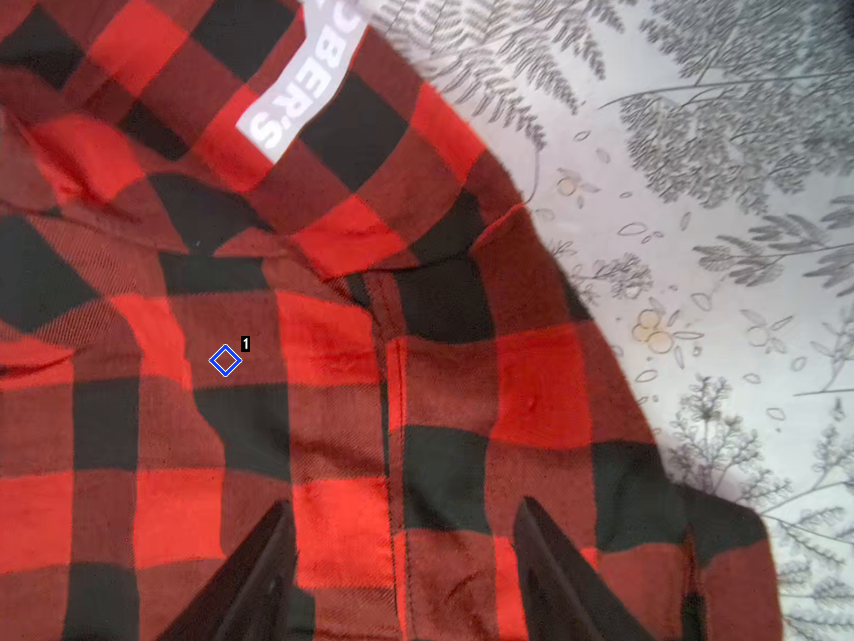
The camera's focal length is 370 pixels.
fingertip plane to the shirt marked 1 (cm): 6.9
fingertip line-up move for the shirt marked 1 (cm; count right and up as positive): -7.3, +0.0
